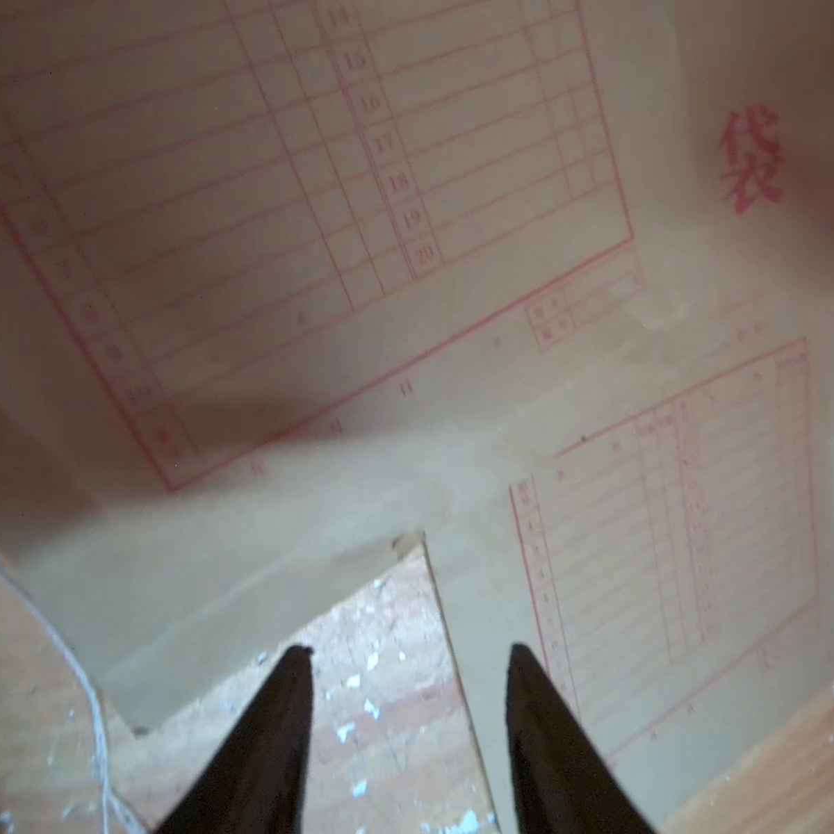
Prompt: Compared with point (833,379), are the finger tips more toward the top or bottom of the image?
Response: bottom

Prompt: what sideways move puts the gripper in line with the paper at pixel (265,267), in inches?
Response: left 1.5 inches

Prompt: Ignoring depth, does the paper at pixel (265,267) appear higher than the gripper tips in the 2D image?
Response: yes

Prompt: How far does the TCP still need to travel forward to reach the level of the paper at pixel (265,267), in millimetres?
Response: about 64 millimetres

